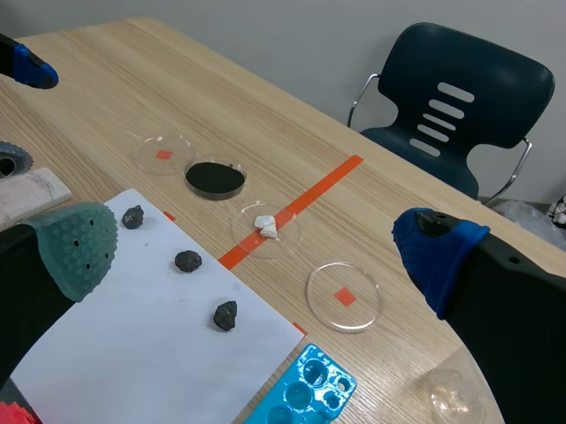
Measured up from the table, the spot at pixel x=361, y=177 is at 0 cm.
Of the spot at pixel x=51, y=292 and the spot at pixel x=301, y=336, the spot at pixel x=301, y=336 is lower.
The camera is 35 cm above the table.
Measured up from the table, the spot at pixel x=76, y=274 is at 26 cm.
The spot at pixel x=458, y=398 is 5 cm above the table.
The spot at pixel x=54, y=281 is 27 cm above the table.
